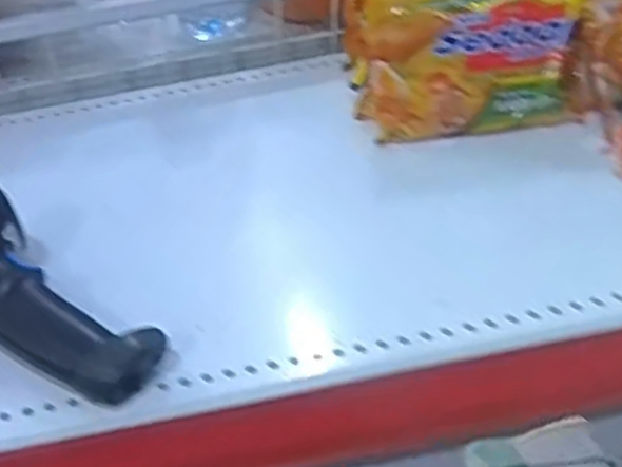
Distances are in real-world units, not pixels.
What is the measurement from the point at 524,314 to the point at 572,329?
26mm

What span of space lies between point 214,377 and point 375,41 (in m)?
0.270

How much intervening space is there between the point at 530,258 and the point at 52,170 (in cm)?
34.5

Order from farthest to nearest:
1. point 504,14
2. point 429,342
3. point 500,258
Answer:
point 504,14 > point 500,258 > point 429,342

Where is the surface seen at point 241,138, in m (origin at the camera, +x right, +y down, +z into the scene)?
(-0.055, -0.073, 0.624)

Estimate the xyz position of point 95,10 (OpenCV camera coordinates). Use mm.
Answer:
(-187, -194, 676)

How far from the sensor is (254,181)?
0.580m

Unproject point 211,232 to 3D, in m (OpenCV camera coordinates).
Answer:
(-0.068, -0.001, 0.538)

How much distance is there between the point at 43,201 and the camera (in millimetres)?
575

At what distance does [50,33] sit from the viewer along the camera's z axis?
0.668 meters

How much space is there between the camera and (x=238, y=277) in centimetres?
50.7

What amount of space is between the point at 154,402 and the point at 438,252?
0.201m

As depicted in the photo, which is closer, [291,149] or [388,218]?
[388,218]

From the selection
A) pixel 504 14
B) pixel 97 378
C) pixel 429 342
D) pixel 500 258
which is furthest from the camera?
pixel 504 14

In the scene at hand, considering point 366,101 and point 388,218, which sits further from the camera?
point 366,101

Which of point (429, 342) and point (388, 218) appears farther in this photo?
point (388, 218)

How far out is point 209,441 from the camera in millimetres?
443

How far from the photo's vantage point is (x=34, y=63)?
681 millimetres

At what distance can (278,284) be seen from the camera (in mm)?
505

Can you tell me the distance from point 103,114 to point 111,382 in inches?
12.36

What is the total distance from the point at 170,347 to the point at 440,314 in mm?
155

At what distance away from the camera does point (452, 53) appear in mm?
585

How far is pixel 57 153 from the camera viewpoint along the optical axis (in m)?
0.617
